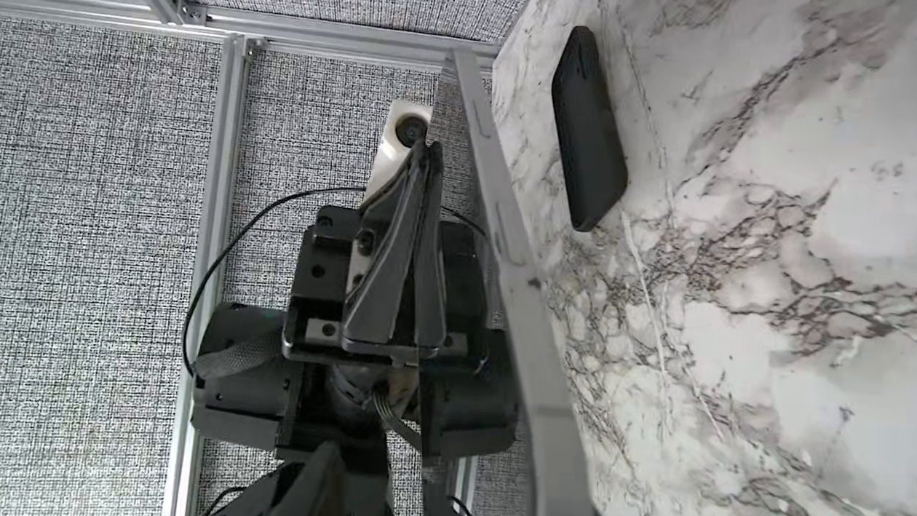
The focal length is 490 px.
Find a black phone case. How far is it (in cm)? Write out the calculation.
Position in the image: (589, 143)
Edge pixels: (573, 29), (602, 217)
Apparent size = sqrt((602 - 573)**2 + (217 - 29)**2) = 190 px
True size ~ 15.4 cm
Distance from the camera = focal length * true size / apparent size = 490 * 15.4 / 190 = 39.7 cm
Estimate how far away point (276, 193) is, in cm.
72.4
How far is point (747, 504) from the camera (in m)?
0.211
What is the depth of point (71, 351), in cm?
64.7
